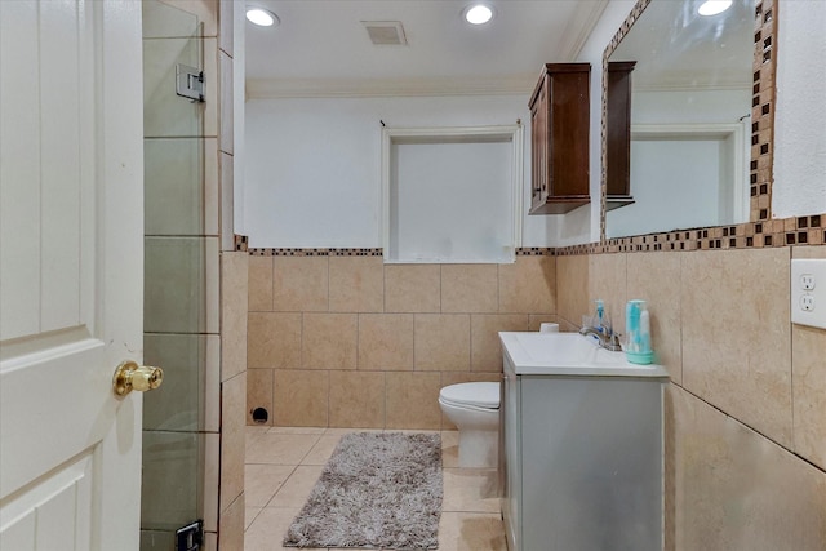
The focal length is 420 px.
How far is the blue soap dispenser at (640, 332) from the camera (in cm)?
137.4
